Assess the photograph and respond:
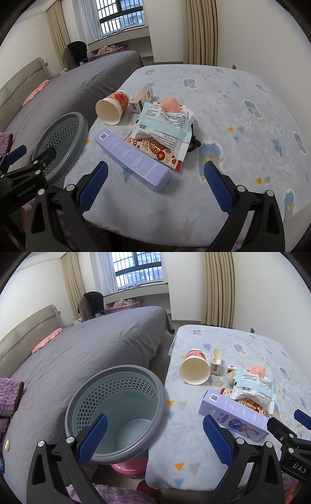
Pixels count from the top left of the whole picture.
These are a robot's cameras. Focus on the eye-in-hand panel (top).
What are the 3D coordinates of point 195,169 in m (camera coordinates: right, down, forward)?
(0.067, 0.064, 0.189)

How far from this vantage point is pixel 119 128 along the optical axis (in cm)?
28.0

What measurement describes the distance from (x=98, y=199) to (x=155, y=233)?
0.373 ft

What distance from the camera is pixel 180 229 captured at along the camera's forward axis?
12.8 centimetres

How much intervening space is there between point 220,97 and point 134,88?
0.976 ft

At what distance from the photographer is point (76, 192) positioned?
6.1 cm

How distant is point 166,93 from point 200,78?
7.00 inches

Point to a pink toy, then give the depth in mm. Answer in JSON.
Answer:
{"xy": [171, 104], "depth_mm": 193}

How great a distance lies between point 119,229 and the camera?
133 mm

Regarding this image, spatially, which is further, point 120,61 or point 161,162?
point 120,61

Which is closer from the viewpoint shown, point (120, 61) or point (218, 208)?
point (218, 208)

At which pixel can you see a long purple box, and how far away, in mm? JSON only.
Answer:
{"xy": [132, 161], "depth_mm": 167}

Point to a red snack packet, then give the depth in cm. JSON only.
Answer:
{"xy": [155, 150], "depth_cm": 20.1}

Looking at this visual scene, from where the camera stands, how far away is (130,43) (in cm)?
202.4

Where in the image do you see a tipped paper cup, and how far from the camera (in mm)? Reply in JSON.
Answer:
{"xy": [113, 110], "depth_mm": 268}

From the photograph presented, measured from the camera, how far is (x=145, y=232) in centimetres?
13.0

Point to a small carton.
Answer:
(143,99)

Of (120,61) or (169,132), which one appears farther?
(120,61)

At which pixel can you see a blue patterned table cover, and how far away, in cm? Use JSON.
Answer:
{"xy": [243, 136], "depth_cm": 21.7}

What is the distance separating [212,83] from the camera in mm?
381

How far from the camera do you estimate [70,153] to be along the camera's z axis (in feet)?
0.706

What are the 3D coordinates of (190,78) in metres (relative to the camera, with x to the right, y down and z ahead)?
(0.132, -0.209, 0.419)

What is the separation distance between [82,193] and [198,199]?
0.529 ft
